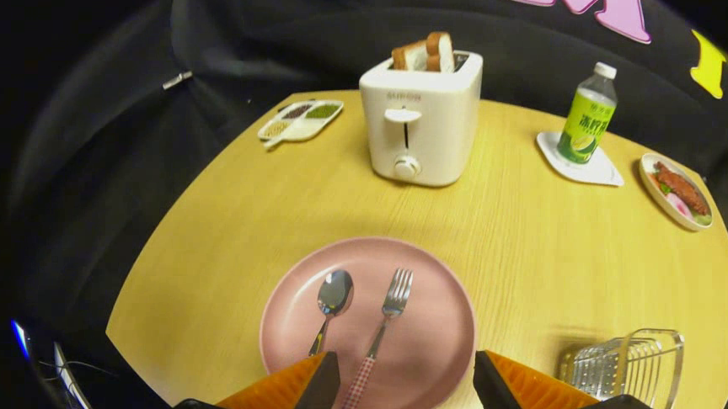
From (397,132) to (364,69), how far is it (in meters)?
0.485

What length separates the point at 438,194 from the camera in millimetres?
346

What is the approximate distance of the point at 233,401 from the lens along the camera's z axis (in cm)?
7.4

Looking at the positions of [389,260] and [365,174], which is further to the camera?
[365,174]

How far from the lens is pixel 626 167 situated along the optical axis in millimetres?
341

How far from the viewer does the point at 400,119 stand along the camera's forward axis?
27.3cm

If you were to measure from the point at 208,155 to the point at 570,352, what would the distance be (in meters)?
1.123

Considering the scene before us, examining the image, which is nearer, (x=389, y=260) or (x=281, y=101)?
(x=389, y=260)

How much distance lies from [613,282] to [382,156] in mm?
334

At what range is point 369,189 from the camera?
376 mm

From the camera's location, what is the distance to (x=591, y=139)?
0.292 m

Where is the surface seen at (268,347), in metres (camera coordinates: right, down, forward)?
(-0.096, 0.145, 0.215)

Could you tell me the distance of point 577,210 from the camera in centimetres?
28.9

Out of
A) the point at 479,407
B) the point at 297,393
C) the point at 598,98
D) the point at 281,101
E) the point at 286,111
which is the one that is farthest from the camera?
the point at 281,101

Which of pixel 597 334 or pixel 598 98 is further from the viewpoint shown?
pixel 598 98

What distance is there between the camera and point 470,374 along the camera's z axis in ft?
0.585

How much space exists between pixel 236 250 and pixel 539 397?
14.42 inches

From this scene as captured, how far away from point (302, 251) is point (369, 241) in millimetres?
90

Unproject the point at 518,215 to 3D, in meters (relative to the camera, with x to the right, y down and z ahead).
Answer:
(0.186, 0.010, 0.299)

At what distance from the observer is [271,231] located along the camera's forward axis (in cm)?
35.2

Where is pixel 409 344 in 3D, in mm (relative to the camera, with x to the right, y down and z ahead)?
(37, 140, 210)

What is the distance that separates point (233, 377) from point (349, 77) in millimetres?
782

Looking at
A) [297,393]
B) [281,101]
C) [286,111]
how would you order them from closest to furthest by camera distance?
[297,393]
[286,111]
[281,101]
